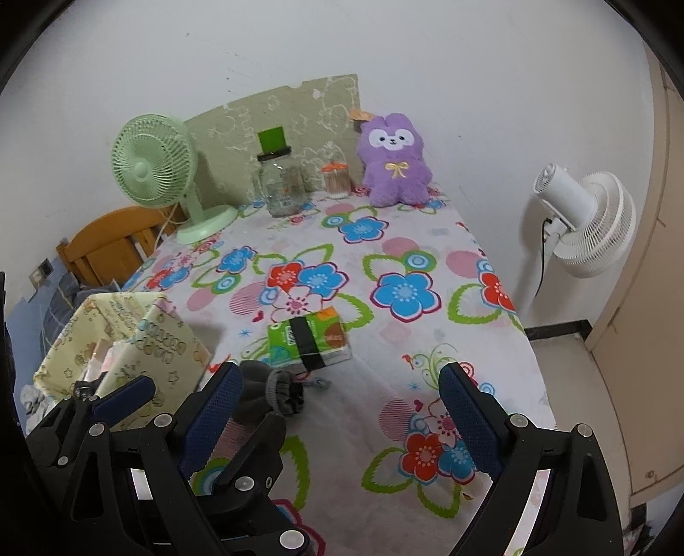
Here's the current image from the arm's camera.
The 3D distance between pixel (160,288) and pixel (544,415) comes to 57.5 cm.
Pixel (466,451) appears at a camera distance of 15.5 cm.
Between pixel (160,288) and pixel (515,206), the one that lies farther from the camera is pixel (515,206).
